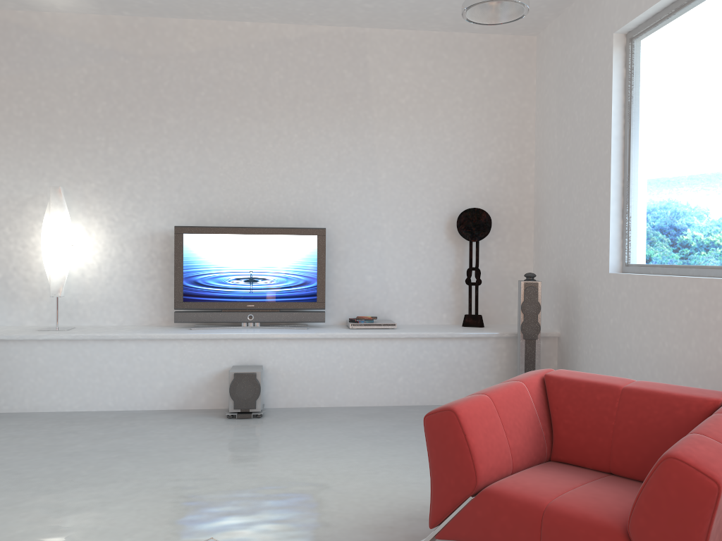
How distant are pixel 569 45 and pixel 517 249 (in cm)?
193

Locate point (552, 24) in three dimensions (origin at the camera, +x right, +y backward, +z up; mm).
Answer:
(1774, -5795, 2284)

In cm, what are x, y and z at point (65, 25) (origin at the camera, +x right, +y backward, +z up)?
(-269, -569, 223)

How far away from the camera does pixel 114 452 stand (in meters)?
4.12

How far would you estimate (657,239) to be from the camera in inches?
170

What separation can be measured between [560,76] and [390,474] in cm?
385

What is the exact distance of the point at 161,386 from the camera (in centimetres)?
526

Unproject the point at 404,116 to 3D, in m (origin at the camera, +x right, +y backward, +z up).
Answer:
(0.42, -6.04, 1.49)

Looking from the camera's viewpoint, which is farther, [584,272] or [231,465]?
[584,272]

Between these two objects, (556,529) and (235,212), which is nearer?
(556,529)

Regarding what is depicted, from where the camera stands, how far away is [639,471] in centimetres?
265

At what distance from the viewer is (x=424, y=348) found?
5.50 meters

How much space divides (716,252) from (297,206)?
11.6 ft

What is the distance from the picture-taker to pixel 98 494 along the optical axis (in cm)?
340

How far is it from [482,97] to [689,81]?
237 cm

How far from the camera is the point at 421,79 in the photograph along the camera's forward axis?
6.05 m

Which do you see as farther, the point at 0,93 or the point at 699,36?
the point at 0,93

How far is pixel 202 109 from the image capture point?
5833 mm

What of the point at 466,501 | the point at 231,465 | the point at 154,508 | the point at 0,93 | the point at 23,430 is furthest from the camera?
the point at 0,93

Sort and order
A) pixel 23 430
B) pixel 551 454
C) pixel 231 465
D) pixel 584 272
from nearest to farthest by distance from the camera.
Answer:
pixel 551 454, pixel 231 465, pixel 23 430, pixel 584 272

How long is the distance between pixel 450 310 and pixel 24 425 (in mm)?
3792

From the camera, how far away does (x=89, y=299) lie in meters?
5.76

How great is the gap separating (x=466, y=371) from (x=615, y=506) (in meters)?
3.25
